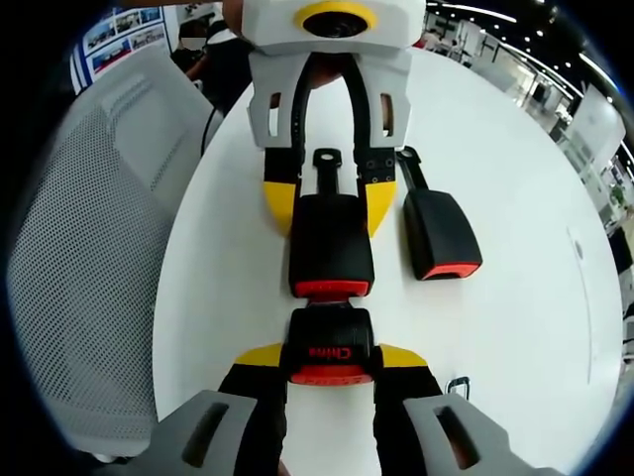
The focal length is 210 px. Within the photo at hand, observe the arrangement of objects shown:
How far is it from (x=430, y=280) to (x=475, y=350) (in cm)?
7.5

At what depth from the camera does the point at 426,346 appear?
12.7 cm

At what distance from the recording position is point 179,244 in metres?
0.16

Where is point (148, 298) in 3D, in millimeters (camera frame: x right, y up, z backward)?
(-175, -53, -150)

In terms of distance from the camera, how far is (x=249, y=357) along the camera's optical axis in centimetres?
8.5

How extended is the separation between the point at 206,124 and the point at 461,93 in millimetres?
608

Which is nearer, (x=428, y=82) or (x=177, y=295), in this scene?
(x=177, y=295)

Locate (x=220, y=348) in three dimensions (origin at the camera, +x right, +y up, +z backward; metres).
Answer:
(-0.075, -0.075, -0.127)

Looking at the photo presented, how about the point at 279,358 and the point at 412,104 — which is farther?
the point at 412,104

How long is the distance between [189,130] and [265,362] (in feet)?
1.01

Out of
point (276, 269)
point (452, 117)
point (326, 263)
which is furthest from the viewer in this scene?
point (452, 117)

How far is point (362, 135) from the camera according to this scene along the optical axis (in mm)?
121

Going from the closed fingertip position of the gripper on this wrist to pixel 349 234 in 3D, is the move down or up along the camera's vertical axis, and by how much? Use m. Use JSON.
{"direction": "up", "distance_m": 0.069}

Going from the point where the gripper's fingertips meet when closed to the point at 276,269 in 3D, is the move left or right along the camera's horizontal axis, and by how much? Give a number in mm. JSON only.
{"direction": "left", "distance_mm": 39}

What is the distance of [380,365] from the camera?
82 mm

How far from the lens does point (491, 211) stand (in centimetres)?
18.2

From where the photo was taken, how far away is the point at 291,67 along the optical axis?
0.295 ft

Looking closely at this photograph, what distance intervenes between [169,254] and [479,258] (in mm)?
262

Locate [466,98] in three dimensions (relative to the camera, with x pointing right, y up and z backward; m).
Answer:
(0.370, 0.383, -0.349)

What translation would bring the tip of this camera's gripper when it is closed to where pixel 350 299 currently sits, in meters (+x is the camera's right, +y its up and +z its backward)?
(0.015, 0.024, -0.018)

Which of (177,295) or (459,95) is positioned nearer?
(177,295)

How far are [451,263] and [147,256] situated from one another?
10.86 inches

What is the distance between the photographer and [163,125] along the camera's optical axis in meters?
0.18

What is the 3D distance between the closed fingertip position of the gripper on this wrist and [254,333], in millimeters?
53

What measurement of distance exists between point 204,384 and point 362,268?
0.474 ft

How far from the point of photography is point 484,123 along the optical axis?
289 mm

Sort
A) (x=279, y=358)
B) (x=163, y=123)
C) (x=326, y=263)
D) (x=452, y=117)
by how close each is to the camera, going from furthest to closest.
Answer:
(x=452, y=117) → (x=163, y=123) → (x=326, y=263) → (x=279, y=358)
